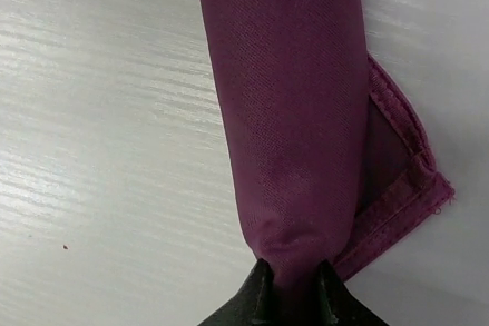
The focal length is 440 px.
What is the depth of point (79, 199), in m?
0.169
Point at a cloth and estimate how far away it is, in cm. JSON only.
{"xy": [335, 174], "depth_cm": 11.7}
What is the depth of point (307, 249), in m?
0.119
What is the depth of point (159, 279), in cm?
17.4
